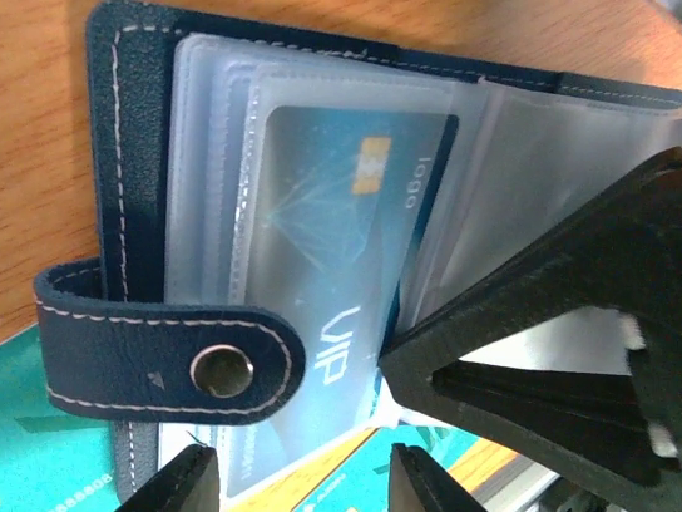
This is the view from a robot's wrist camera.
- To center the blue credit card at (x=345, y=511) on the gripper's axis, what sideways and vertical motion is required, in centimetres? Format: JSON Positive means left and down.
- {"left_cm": -1, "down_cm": 7}
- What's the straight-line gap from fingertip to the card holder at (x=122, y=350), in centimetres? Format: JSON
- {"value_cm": 4}
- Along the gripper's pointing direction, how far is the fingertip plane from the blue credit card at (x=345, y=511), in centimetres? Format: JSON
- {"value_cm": 5}
